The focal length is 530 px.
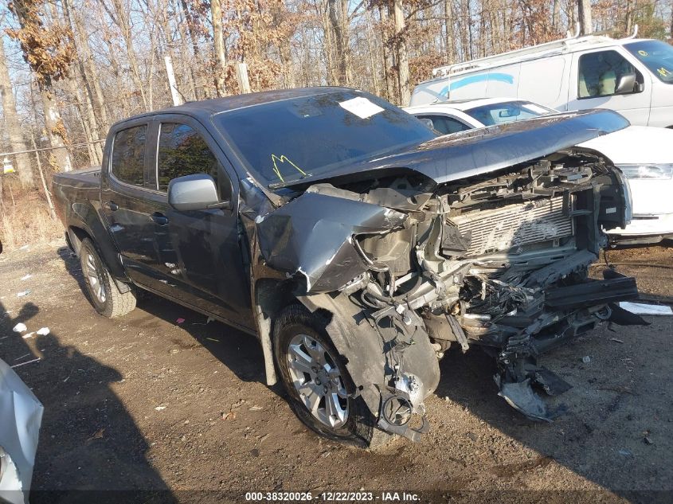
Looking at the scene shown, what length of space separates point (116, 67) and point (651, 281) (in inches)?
846

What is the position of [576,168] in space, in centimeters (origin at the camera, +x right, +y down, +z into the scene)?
(157, -55, 344)

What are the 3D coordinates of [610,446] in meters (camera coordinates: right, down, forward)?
(1.44, 1.02, 2.78)

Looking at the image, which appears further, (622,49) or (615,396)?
(622,49)

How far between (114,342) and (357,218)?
3713 millimetres

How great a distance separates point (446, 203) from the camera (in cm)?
292

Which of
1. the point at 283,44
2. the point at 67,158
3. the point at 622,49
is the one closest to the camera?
the point at 622,49

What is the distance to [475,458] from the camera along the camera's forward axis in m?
2.83

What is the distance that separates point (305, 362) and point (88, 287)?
4124mm

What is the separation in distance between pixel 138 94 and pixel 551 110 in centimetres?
1866

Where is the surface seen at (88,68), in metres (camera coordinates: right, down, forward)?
(-9.71, -7.21, 20.66)

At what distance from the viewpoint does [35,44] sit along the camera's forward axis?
12.7 metres

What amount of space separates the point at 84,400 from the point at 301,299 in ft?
7.95

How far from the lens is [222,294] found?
3682mm

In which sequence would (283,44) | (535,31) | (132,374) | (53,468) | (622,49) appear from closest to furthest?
(53,468) → (132,374) → (622,49) → (283,44) → (535,31)

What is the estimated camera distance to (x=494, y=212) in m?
3.27

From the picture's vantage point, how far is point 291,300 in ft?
10.2

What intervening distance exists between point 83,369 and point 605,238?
4431 mm

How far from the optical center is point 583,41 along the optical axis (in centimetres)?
875

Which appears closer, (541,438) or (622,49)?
(541,438)

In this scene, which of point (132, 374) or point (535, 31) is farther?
point (535, 31)

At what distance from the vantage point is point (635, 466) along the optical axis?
8.55 ft

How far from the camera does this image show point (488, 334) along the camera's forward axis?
299 cm
